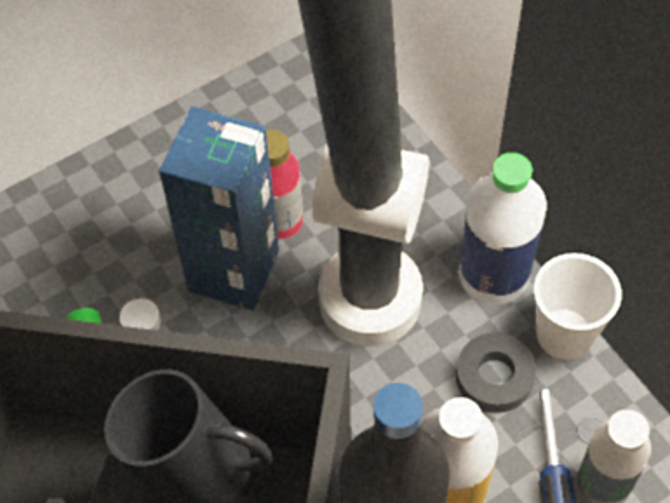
Say how far the bottle at (395,491) is from point (103,441). I need it in centimetres. Number only. 34.6
i need the depth for the mug at (164,425)
I need it in centimetres. Number only. 99.5
Any idea how far the mug at (164,425) is from point (583,425)? I need it in centimetres. Number only. 35.9
Report the depth value at point (373,488). I need it in centimetres. Number only. 85.2
Work out how far point (411,439) is from the camera's viewpoint. I need it in centimetres. Number only. 80.4
I want to know how far the bottle at (395,491) is from the camera. I need it in centimetres. Number only. 84.7
Depth reading at point (359,235)? I need it in centimetres. Number only. 101.7
